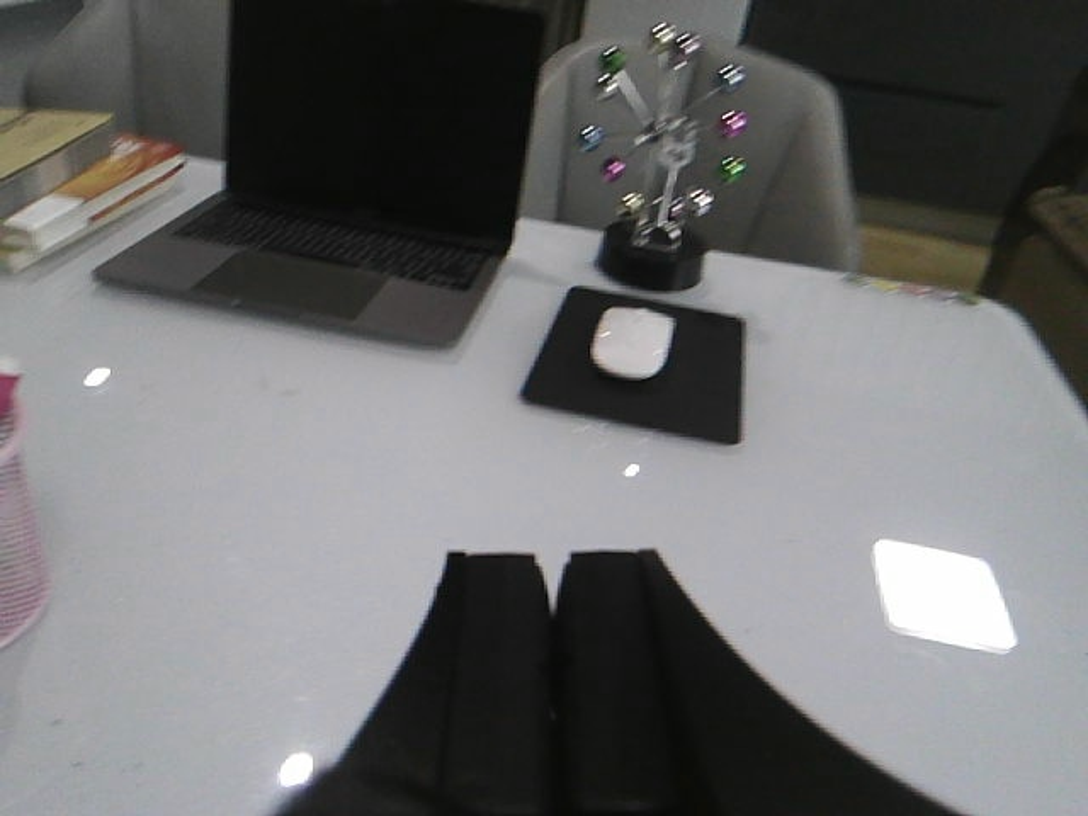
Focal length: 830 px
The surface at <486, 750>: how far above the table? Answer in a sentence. The surface at <486, 750> is 26.7 centimetres above the table.
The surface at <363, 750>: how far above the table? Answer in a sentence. Measured up from the table, the surface at <363, 750> is at 26.6 centimetres.
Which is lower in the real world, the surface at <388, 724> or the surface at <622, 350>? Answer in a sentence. Of the surface at <388, 724> and the surface at <622, 350>, the surface at <622, 350> is lower.
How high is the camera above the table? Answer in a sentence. The camera is 33.8 centimetres above the table.
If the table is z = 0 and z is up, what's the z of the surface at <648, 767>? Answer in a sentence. Measured up from the table, the surface at <648, 767> is at 26.6 centimetres.
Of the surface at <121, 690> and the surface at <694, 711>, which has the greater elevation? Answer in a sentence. Of the surface at <121, 690> and the surface at <694, 711>, the surface at <694, 711> is higher.
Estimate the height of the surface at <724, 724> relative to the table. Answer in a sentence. The surface at <724, 724> is 27.1 centimetres above the table.
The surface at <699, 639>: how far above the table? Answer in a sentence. Relative to the table, the height of the surface at <699, 639> is 26.6 centimetres.
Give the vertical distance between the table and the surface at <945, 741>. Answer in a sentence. The surface at <945, 741> is 0.0 centimetres above the table.
